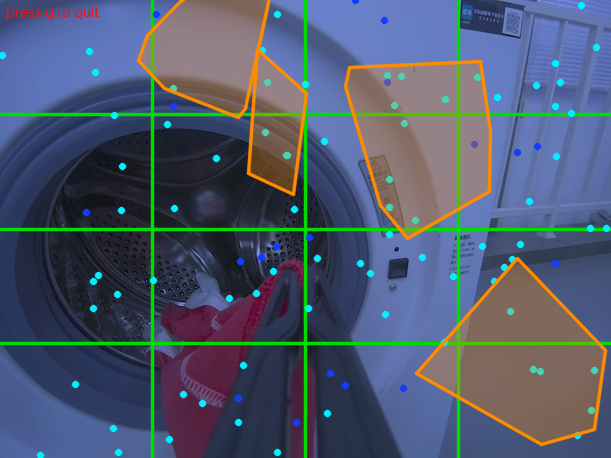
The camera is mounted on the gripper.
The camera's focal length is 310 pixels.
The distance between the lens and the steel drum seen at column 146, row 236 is 22 inches.
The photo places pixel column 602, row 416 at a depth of 23 inches.
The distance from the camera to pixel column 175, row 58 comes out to 8 inches.
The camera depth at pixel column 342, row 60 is 9 inches.
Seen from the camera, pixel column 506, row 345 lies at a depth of 31 inches.
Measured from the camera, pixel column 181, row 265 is 23 inches away.
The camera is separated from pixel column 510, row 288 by 41 inches.
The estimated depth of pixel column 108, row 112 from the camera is 8 inches.
